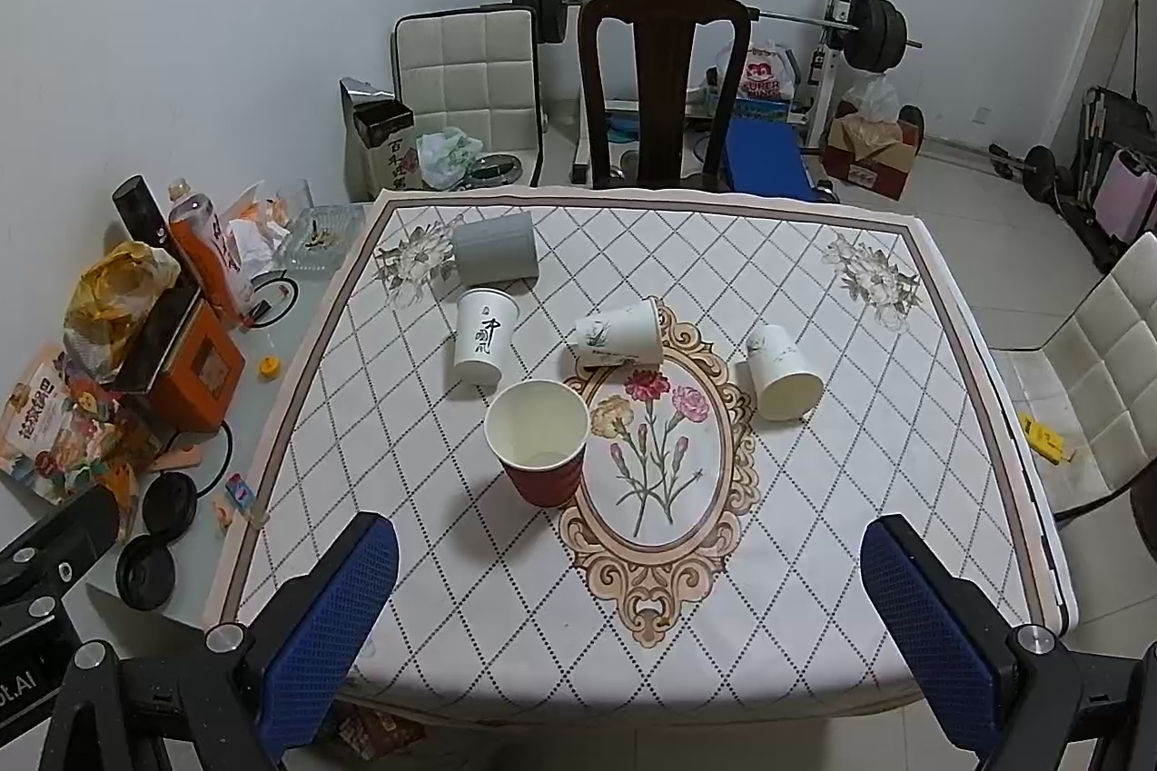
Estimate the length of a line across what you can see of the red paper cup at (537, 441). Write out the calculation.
Real size ~ 8.5 cm
Endpoints: (484, 433), (584, 449)
Apparent size = sqrt((584 - 484)**2 + (449 - 433)**2) = 101 px
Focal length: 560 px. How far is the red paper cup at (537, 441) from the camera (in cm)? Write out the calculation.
Distance from the camera = focal length * real size / apparent size = 560 * 8.5 / 101 = 47.1 cm
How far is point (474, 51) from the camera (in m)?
1.340
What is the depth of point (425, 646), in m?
0.431
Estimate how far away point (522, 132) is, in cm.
148.8
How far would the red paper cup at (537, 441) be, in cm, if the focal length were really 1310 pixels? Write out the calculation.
Distance from the camera = focal length * real size / apparent size = 1310 * 8.5 / 101 = 110.2 cm
